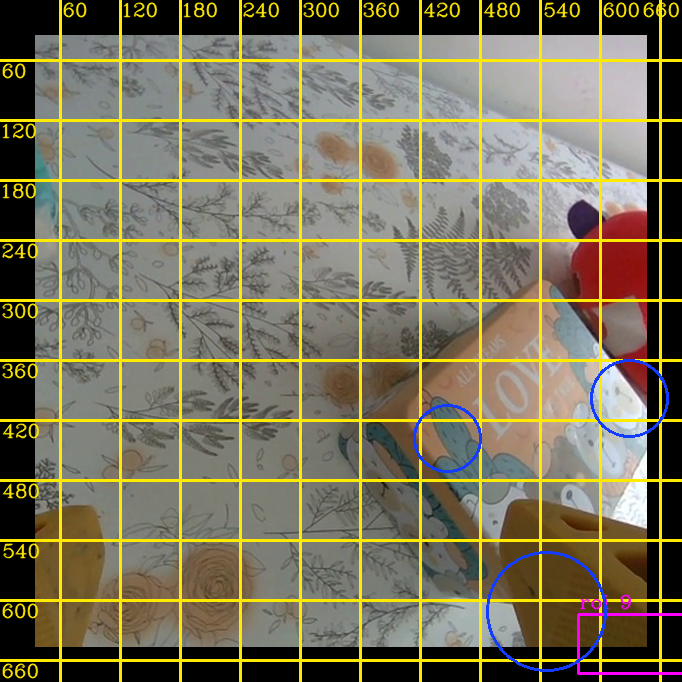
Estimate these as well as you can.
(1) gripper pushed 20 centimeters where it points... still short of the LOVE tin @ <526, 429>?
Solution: No.
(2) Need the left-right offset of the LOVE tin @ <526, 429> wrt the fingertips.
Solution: Right: 12.9 centimeters.
